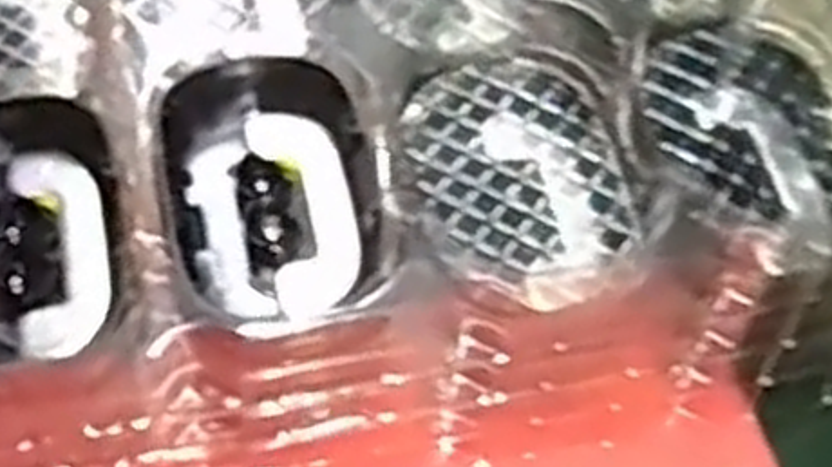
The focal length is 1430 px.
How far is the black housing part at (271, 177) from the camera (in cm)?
41.6
